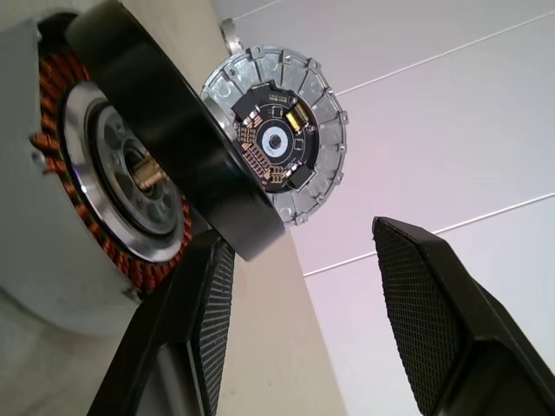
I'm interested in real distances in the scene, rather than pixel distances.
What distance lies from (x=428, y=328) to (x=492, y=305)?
0.013 m

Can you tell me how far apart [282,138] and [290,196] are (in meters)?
0.030

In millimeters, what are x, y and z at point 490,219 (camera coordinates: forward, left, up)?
(582, -375, -19)

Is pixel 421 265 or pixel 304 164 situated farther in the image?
pixel 304 164

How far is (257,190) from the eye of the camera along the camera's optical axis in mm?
83

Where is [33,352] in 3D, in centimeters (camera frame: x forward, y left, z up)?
(8.0, 5.7, -3.4)

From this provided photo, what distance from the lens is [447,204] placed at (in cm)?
60.6

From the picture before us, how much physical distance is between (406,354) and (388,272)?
0.069 feet

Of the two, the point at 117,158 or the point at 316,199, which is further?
the point at 316,199

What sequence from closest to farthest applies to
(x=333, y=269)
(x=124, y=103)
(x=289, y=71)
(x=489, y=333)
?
(x=489, y=333) → (x=124, y=103) → (x=289, y=71) → (x=333, y=269)

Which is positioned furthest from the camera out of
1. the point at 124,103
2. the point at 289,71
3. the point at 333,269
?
the point at 333,269

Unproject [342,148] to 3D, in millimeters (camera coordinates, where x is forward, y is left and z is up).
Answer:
(174, -36, 31)

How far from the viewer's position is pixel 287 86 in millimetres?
165

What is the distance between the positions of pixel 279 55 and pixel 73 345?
0.140 meters

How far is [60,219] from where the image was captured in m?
0.092

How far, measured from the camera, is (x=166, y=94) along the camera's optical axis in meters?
0.078

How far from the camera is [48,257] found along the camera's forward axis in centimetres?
8.8

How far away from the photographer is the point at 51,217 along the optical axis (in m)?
0.090

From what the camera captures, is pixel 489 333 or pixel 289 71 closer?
pixel 489 333

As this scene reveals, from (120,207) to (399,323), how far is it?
0.089 m

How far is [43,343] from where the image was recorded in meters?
0.082

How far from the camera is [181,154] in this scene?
77 millimetres

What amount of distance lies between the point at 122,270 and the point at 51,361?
0.104 feet
